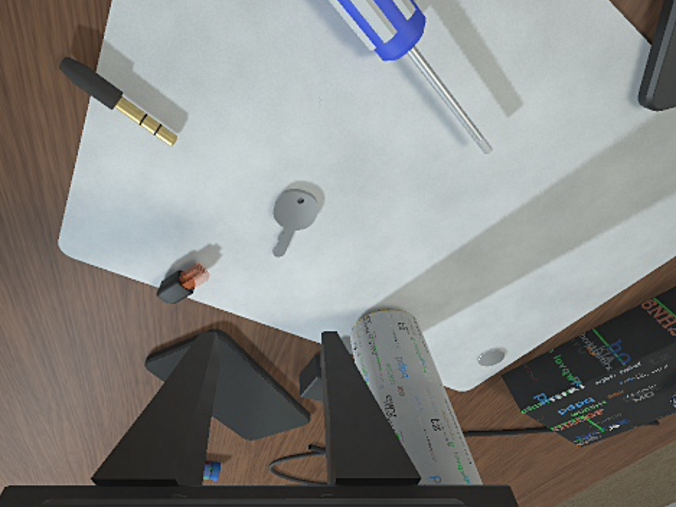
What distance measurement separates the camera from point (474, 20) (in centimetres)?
16.4

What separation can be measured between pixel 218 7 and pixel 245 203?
0.307 ft

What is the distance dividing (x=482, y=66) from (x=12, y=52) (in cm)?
21.1

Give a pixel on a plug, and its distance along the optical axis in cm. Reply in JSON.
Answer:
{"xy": [182, 284], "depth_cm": 21.7}

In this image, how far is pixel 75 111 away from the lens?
0.16 meters

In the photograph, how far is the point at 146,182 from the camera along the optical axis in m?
0.18

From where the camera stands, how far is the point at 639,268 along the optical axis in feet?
0.92

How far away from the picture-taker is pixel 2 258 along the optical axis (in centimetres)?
20.0

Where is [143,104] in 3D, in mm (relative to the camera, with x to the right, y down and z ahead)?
(-94, -71, 160)

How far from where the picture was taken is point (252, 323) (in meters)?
0.27

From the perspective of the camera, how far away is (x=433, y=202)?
0.720 feet

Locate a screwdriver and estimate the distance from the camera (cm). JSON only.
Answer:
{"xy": [394, 36], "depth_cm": 14.2}

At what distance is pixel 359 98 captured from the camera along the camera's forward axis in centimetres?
17.6

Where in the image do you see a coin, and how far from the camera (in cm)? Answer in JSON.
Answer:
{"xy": [490, 357], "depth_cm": 32.5}

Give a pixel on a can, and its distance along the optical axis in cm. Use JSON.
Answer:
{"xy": [412, 396], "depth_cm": 21.5}

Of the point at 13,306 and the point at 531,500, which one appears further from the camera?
the point at 531,500

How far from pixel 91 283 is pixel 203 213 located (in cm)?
9.9

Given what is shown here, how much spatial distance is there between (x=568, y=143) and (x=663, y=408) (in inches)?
10.94

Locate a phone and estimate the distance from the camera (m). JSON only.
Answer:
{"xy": [239, 391], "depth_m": 0.305}

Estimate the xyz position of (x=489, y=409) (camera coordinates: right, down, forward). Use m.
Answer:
(0.150, 0.159, 0.390)

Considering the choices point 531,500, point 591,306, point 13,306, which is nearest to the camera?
point 13,306
